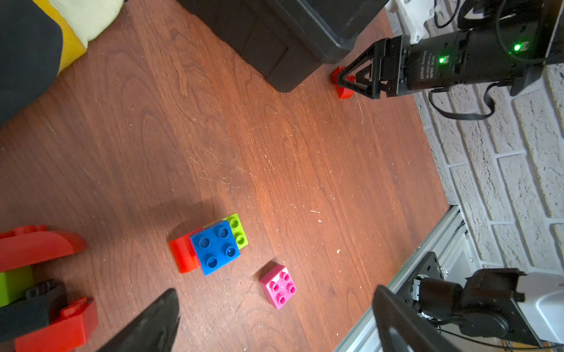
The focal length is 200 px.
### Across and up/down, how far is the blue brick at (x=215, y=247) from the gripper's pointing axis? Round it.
5 centimeters to the left, then 3 centimeters down.

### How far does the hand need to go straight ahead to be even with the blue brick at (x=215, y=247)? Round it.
6 centimeters.

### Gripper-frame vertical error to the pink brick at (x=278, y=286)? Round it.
11 centimeters down.

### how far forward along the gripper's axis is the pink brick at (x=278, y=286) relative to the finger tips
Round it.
9 centimeters.

